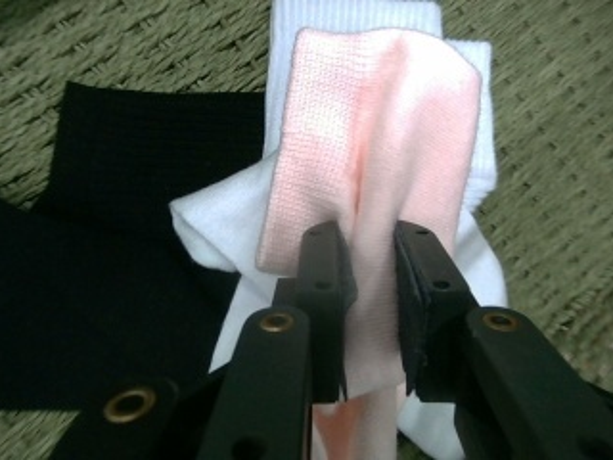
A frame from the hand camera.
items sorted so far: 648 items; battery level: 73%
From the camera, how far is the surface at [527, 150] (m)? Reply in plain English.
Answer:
I'd say 0.195 m.
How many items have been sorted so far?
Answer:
So far, 648 items have been sorted.
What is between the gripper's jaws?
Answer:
A pink piece of knit fabric that looks like a sock is between the jaws.
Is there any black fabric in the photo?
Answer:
Yes, there is black fabric on the left side.
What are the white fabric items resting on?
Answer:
The white fabric items are resting on a green woven surface.
